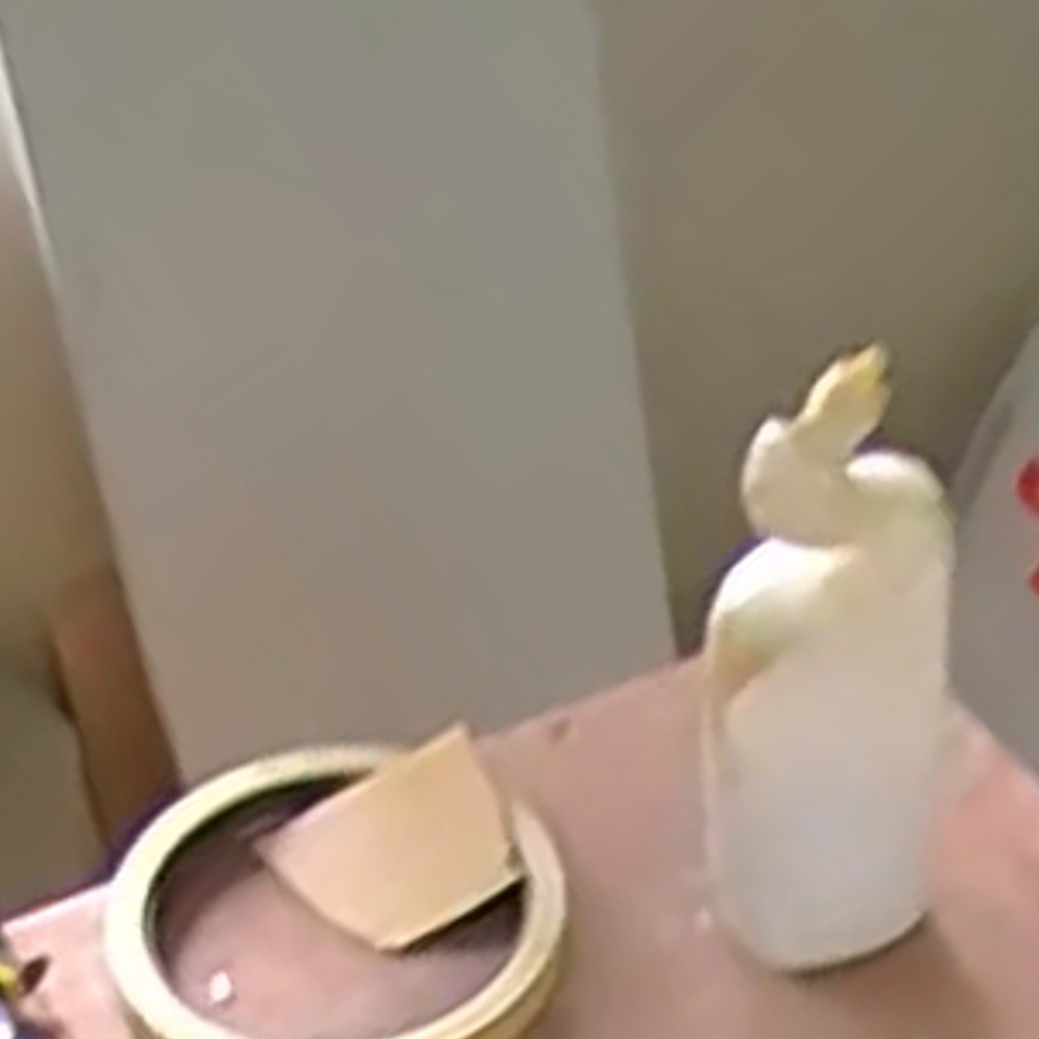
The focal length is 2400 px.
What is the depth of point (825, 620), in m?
0.858
